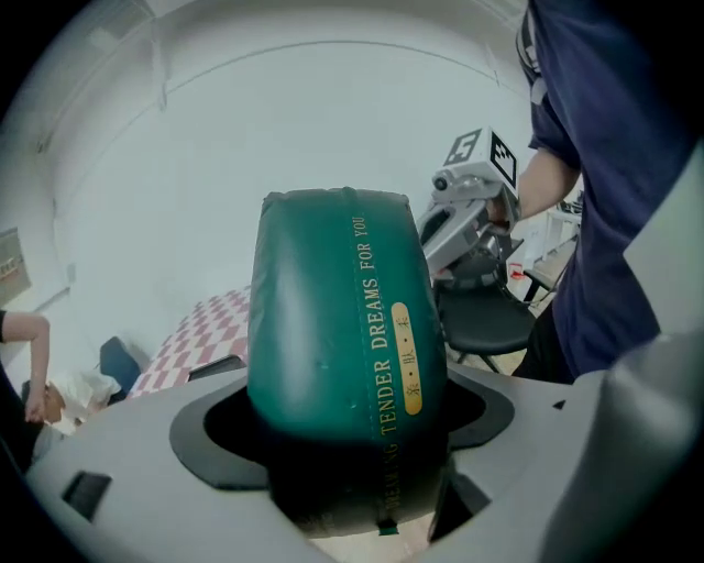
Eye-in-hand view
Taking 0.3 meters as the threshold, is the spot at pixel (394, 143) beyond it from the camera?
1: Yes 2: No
1
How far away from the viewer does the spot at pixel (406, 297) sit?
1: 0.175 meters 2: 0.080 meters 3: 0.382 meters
2
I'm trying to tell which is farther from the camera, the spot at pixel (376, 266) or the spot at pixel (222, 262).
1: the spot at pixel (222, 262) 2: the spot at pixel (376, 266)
1
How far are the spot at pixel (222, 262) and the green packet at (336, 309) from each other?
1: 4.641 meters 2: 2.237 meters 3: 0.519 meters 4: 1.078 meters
4
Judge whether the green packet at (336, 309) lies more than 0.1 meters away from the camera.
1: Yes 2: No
2
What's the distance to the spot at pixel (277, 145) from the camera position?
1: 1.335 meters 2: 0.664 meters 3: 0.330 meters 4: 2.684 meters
2
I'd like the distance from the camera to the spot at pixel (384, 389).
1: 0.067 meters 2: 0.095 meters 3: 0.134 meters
1
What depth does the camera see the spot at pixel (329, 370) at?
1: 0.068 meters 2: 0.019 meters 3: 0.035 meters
1
